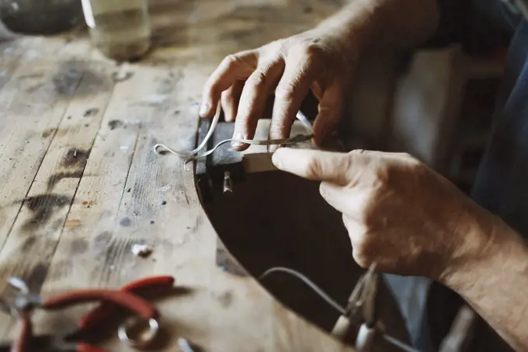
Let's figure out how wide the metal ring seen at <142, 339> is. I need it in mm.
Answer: 23
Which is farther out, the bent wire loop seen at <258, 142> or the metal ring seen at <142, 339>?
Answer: bent wire loop
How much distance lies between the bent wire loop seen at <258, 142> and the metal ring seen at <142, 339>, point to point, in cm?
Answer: 17.1
